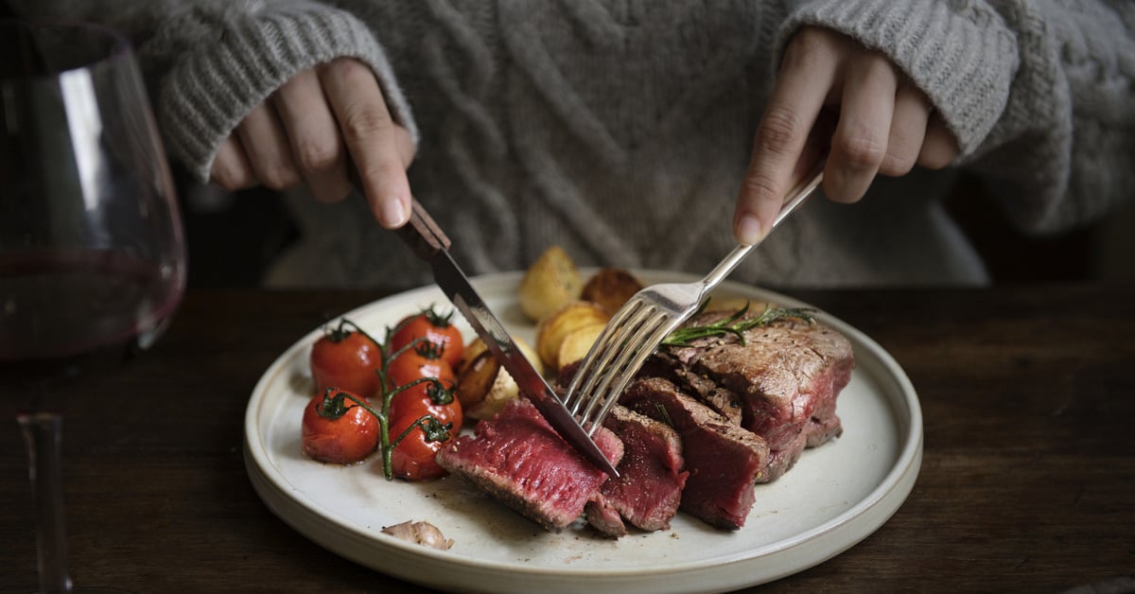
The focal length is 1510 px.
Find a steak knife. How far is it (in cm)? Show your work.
Position in the image: (495, 332)
Endpoints: (410, 211), (608, 475)
Apparent size = sqrt((608 - 410)**2 + (475 - 211)**2) = 330 px
Real size ~ 12.9 cm
Depth = focal length * real size / apparent size = 1510 * 12.9 / 330 = 59.0 cm
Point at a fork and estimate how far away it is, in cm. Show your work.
Position in the image: (654, 325)
Endpoints: (568, 407), (825, 162)
Apparent size = sqrt((825 - 568)**2 + (407 - 162)**2) = 355 px
Real size ~ 13.7 cm
Depth = focal length * real size / apparent size = 1510 * 13.7 / 355 = 58.3 cm
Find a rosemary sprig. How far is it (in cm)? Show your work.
Position in the image: (737, 323)
Endpoints: (662, 340), (813, 309)
Apparent size = sqrt((813 - 662)**2 + (340 - 309)**2) = 154 px
Real size ~ 6.3 cm
Depth = focal length * real size / apparent size = 1510 * 6.3 / 154 = 61.8 cm
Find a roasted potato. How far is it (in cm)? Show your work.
Position in the image: (488, 379)
Endpoints: (462, 409), (523, 340)
Apparent size = sqrt((523 - 462)**2 + (409 - 340)**2) = 92 px
Real size ~ 3.8 cm
Depth = focal length * real size / apparent size = 1510 * 3.8 / 92 = 62.4 cm
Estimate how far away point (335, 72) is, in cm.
65.4
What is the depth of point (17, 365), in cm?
44.8
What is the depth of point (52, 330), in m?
0.450
